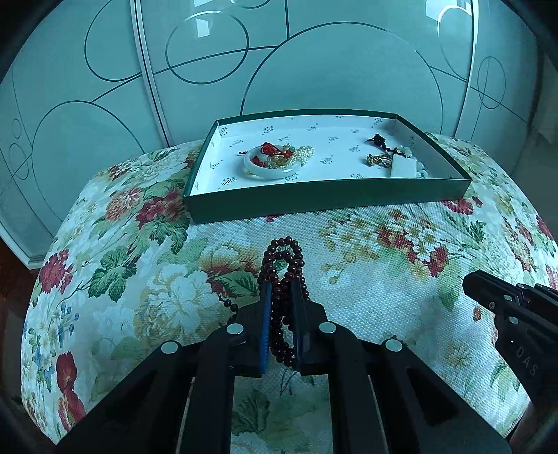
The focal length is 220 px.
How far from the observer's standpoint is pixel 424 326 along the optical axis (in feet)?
0.401

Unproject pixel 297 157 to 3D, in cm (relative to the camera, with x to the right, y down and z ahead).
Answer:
(1.8, -9.0, 24.1)

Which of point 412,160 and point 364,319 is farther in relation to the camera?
point 412,160

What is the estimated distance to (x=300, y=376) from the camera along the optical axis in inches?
4.41

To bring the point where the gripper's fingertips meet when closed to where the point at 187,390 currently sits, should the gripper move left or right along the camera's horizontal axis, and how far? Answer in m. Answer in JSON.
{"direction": "left", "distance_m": 0.033}

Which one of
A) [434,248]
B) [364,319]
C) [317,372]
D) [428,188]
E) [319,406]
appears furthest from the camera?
[428,188]

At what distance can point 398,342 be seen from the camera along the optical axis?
6.1cm

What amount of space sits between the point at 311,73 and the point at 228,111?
0.571 feet

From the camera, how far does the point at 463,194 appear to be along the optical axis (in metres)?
0.200

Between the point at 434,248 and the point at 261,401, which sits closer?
the point at 261,401

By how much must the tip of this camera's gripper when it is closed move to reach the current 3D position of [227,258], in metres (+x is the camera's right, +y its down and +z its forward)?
(-0.045, -0.014, 0.044)

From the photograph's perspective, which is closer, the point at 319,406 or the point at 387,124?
the point at 319,406

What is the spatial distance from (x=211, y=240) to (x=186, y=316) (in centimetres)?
7.3

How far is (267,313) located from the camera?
85mm

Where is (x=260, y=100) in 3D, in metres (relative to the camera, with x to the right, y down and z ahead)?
(-0.039, -0.249, 0.343)

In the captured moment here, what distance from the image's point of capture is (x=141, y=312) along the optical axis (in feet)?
0.463

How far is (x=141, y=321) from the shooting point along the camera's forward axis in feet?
0.447

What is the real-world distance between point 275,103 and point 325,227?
0.293m

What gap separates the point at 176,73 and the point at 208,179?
0.248 meters

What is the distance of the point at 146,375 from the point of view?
1.83 inches

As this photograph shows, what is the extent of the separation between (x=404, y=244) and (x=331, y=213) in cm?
7.6

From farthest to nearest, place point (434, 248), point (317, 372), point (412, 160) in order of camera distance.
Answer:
point (412, 160) → point (434, 248) → point (317, 372)

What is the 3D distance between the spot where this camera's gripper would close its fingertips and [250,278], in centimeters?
3.8

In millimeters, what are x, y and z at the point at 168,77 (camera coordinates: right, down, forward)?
(-208, -287, 273)

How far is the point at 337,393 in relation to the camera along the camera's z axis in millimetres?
45

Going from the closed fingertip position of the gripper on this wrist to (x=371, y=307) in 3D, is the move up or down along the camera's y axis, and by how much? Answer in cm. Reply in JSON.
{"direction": "down", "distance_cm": 1.8}

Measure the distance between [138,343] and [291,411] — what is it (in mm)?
123
